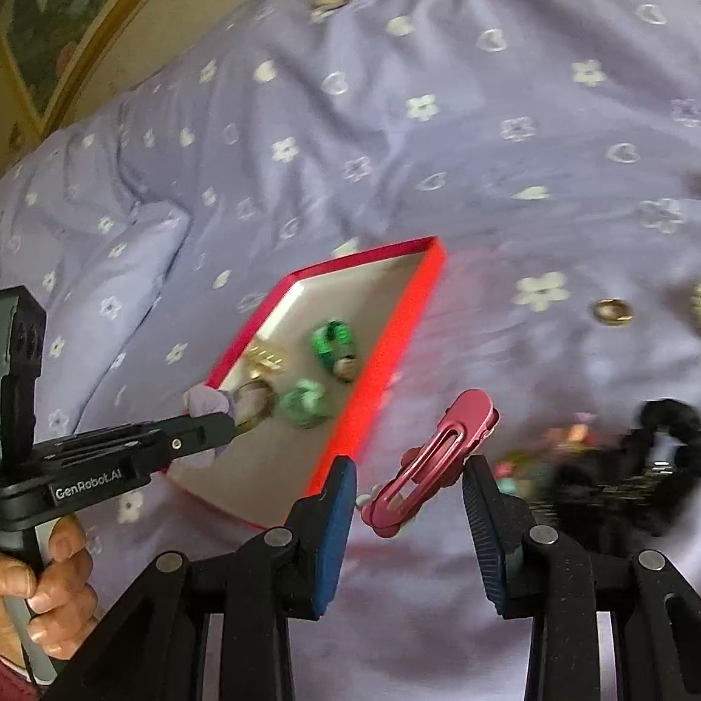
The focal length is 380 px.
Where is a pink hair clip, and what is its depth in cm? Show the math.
Location: (435, 455)
Endpoints: (372, 529), (491, 401)
Span in the image = sqrt((491 - 372)^2 + (529 - 401)^2) = 175 px
Actual span ≈ 5.7 cm
Depth = focal length * actual span / span in the image = 380 * 5.7 / 175 = 12.4 cm
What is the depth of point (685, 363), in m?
0.179
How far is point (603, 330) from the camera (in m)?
0.219
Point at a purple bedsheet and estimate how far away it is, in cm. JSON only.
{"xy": [460, 136], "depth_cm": 44.0}
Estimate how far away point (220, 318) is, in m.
0.476
